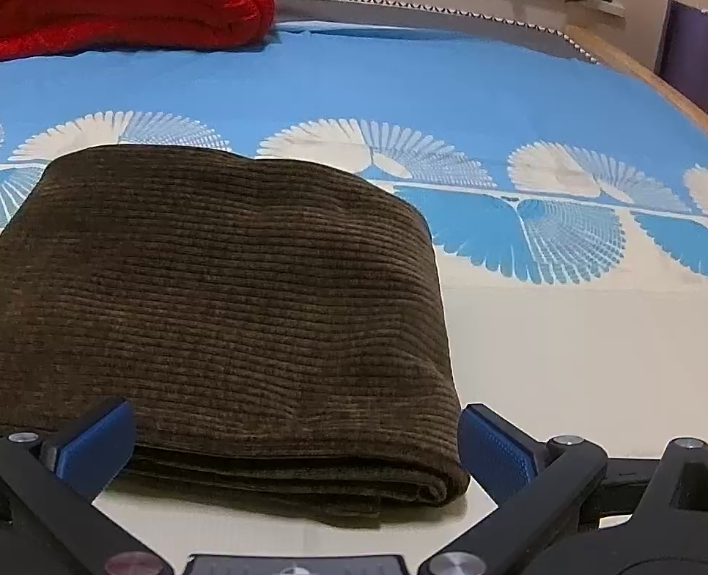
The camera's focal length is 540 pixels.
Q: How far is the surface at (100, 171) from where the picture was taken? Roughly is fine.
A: Approximately 37 cm
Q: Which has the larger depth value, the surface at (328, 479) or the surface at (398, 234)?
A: The surface at (398, 234)
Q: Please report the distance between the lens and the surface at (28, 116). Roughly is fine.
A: Approximately 63 cm
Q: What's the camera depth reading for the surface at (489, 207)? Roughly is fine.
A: Approximately 57 cm
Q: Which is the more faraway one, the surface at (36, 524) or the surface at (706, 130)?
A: The surface at (706, 130)
